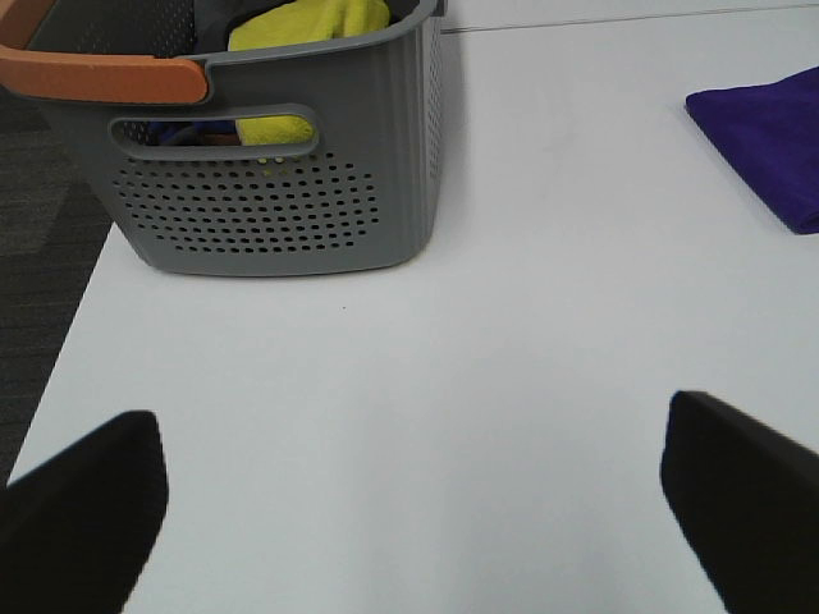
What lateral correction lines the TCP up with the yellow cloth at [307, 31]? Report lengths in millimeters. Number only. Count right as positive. -64
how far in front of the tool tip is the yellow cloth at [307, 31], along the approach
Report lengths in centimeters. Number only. 37.4
